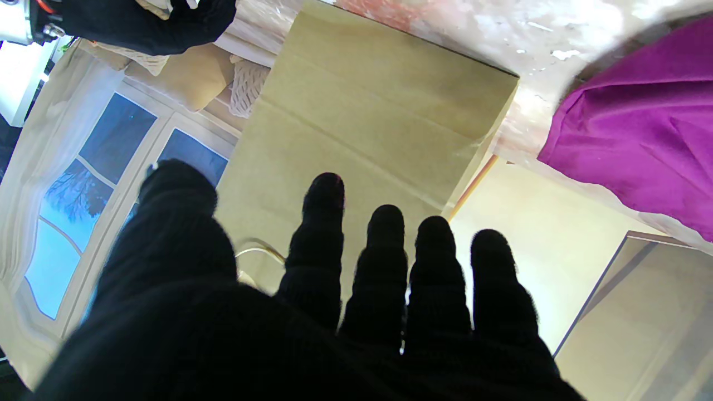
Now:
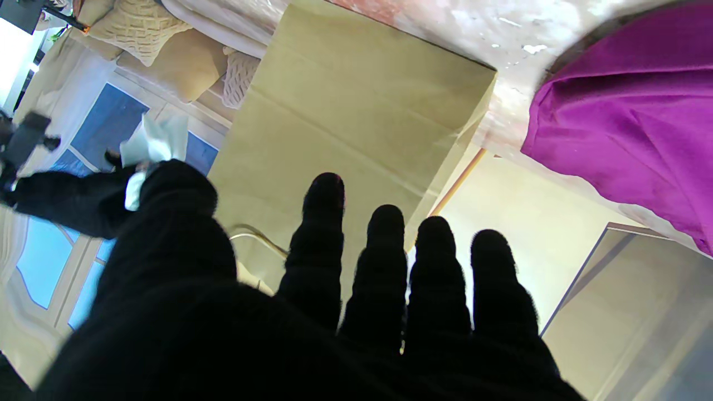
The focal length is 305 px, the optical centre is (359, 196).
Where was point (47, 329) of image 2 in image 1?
[55, 340]
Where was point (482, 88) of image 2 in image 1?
[504, 96]
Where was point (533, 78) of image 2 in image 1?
[560, 84]
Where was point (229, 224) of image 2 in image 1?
[238, 237]
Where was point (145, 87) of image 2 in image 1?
[153, 97]
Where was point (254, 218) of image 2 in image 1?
[265, 232]
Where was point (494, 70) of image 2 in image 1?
[517, 77]
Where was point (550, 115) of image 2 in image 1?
[578, 124]
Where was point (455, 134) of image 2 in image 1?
[476, 144]
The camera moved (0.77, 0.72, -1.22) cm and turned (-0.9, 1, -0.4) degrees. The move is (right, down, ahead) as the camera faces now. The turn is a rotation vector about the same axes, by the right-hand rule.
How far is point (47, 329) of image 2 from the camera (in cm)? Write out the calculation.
Match in image 1: (55, 340)
Lens distortion: small
Corrected for the turn = (55, 340) rotated by (0.9, -1, 0.4) degrees = (45, 335)
Shift in y = 335 − 329 = 6 px, too small to triangulate
Depth ≈ 71.9 cm
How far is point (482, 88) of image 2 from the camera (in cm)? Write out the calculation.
Match in image 1: (504, 96)
Lens distortion: small
Corrected for the turn = (504, 96) rotated by (0.9, -1, 0.4) degrees = (499, 93)
Shift in x = 499 − 482 = 17 px
Pixels from centre = 499 − 359 = 140 px
Depth = (focal length × move right − pixels from centre × move ahead) ÷ shift = (305 × 0.77 − 140 × (-1.22)) ÷ 17 = (234.85 − (-170.8)) ÷ 17 = 405.65 ÷ 17 = 23.9 cm
